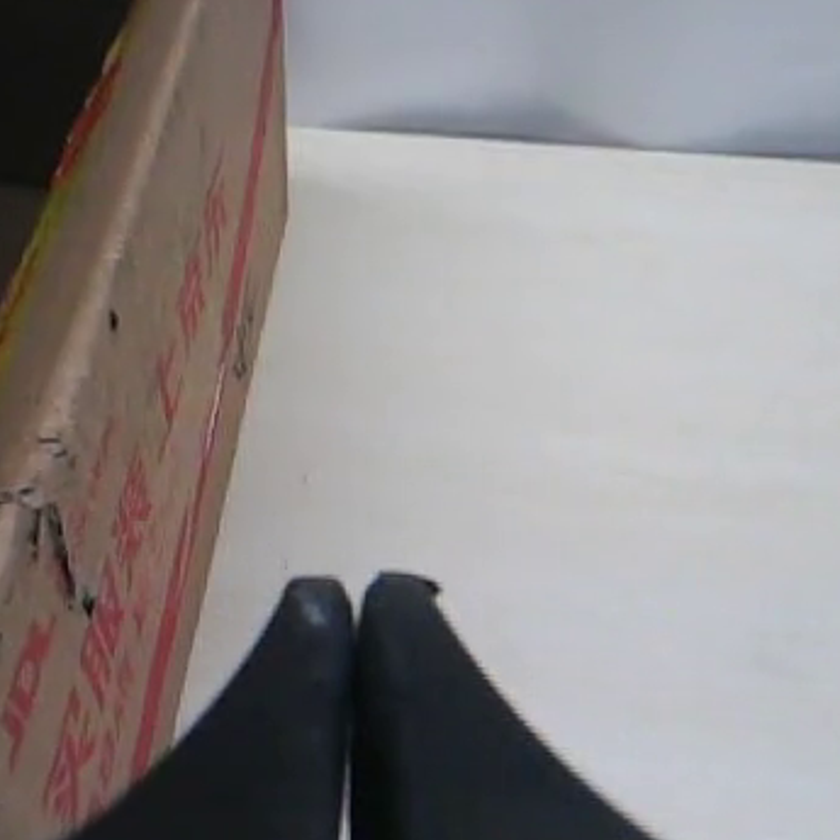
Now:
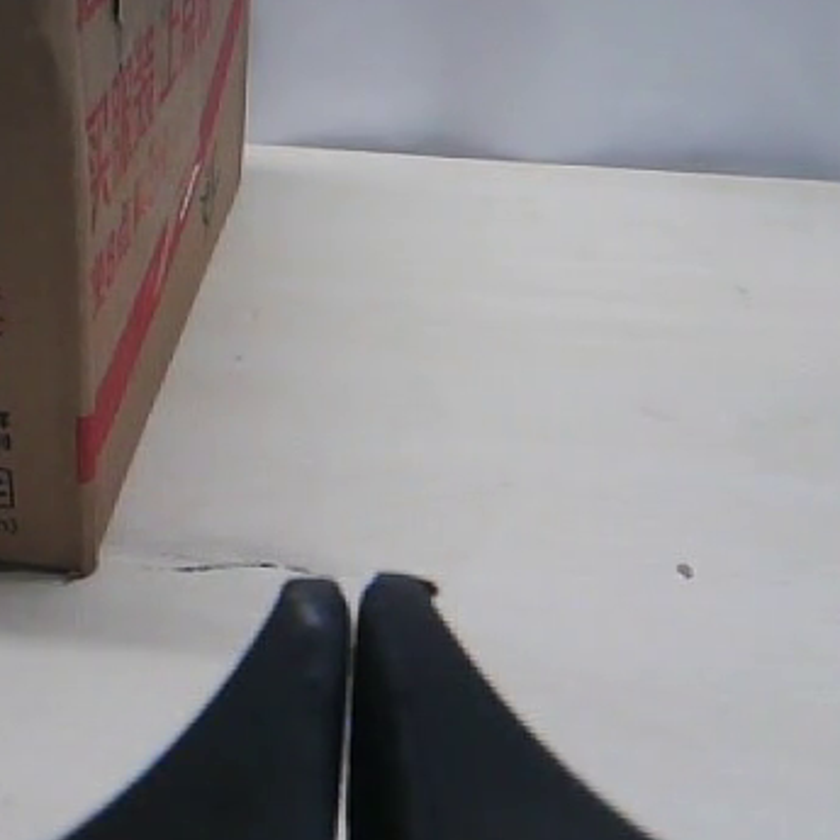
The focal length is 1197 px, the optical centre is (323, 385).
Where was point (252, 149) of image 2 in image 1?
[302, 142]
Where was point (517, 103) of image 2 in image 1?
[636, 80]
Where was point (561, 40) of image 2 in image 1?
[699, 14]
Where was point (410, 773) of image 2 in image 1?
on the gripper
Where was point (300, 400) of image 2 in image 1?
hidden
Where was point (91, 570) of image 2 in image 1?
out of view
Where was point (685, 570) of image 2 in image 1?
out of view
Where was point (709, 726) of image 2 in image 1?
out of view
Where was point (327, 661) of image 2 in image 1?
on the gripper
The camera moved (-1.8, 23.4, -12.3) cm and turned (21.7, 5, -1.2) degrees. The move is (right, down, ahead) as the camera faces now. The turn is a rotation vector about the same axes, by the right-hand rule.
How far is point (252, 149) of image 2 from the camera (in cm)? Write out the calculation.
Match in image 1: (302, 142)
Lens distortion: small
Corrected for the turn = (302, 142) rotated by (-21.7, -5, 1.2) degrees = (196, 600)
Disparity in y = 600 − 149 = 451 px
Pixels from centre = 600 − 385 = 215 px
Depth = (focal length × move down − pixels from centre × move ahead) / disparity = (1197 × 23.4 − 215 × (-12.3)) / 451 = (28009.8 − (-2644.5)) / 451 = 30654.3 / 451 = 68.0 cm
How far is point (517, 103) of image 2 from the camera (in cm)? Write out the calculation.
Match in image 1: (636, 80)
Lens distortion: small
Corrected for the turn = (636, 80) rotated by (-21.7, -5, 1.2) degrees = (521, 547)
Disparity in y = 547 − 103 = 444 px
Pixels from centre = 547 − 385 = 162 px
Depth = (focal length × move down − pixels from centre × move ahead) / disparity = (1197 × 23.4 − 162 × (-12.3)) / 444 = (28009.8 − (-1992.6)) / 444 = 30002.4 / 444 = 67.6 cm
